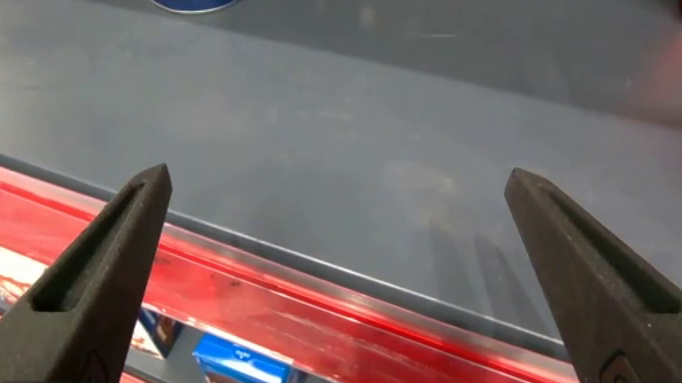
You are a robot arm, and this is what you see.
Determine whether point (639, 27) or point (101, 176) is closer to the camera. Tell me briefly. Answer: Going with point (101, 176).
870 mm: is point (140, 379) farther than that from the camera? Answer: no
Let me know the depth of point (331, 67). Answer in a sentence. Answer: It's about 233 mm away.
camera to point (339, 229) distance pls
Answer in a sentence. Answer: It's 169 mm away.
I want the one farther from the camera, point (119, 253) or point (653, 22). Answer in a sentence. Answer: That would be point (653, 22).
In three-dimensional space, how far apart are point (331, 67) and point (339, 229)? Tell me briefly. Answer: Close to 103 mm.
